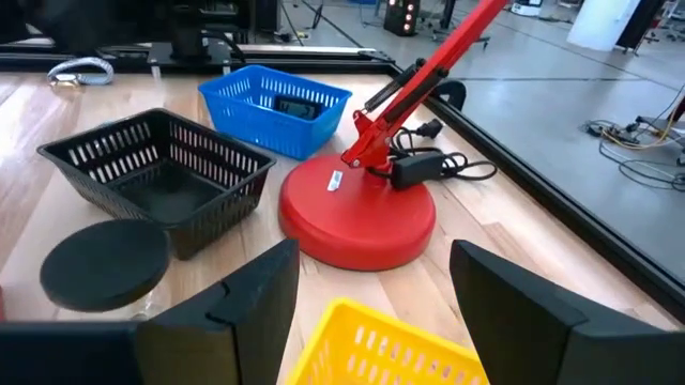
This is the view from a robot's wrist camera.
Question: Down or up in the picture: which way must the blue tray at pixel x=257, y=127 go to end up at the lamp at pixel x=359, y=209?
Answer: down

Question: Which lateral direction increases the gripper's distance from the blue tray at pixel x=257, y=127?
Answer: right

